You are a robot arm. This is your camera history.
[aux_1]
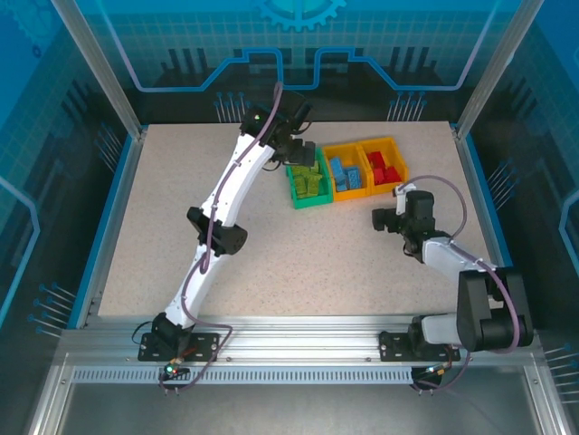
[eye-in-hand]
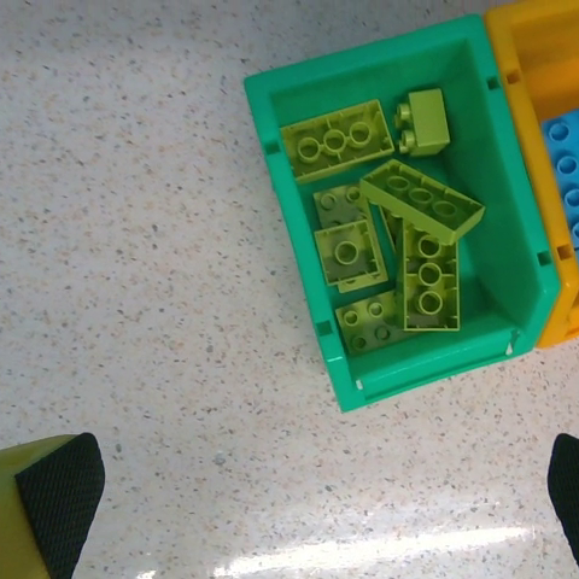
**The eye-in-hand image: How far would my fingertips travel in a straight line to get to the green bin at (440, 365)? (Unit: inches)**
7.5 inches.

